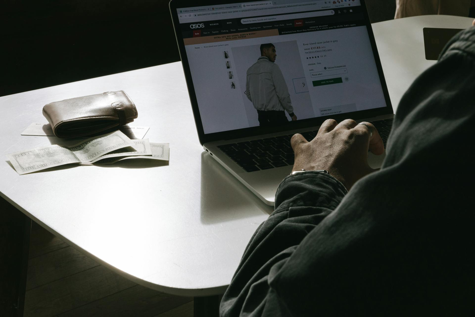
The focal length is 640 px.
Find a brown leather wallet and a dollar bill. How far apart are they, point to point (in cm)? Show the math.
Brown leather wallet: at (90, 114), depth ~ 87.0 cm
Dollar bill: at (68, 152), depth ~ 83.3 cm
Gap in the image plane ~ 5.6 cm
Depth gap = 87.0 - 83.3 = 3.7 cm
Distance = sqrt(gap in the image plane**2 + depth gap**2) = sqrt(5.6**2 + 3.7**2) = 6.7 cm
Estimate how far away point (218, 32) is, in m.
0.856
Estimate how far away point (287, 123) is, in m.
0.859
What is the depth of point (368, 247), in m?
0.480
